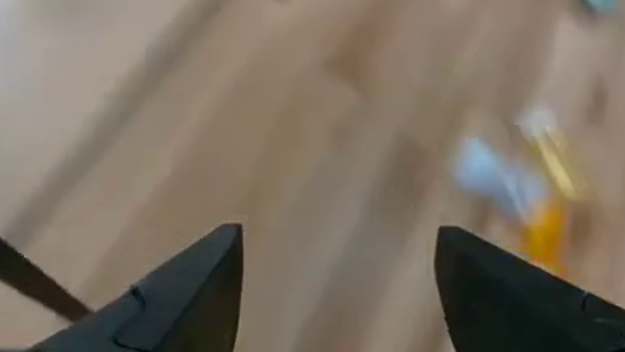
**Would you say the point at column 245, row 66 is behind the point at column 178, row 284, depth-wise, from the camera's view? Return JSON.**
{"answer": true}

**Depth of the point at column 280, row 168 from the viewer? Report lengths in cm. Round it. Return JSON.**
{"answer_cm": 38}

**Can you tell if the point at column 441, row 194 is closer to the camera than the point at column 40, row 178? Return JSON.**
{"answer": false}

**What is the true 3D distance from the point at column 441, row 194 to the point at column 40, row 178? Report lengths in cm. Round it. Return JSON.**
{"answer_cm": 28}

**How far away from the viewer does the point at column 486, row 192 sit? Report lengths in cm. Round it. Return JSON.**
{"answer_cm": 38}

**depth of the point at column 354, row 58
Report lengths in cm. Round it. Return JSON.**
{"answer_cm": 42}

